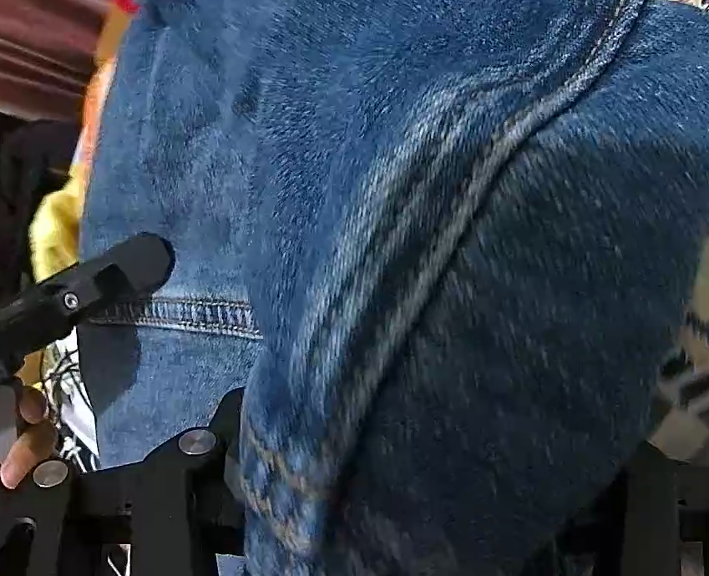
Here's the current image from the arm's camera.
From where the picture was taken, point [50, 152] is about 110 cm away.
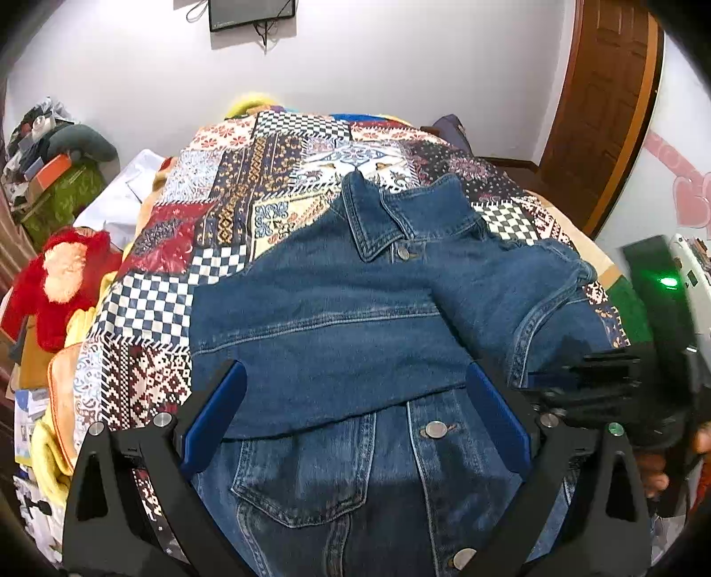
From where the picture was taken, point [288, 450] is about 19 cm away.
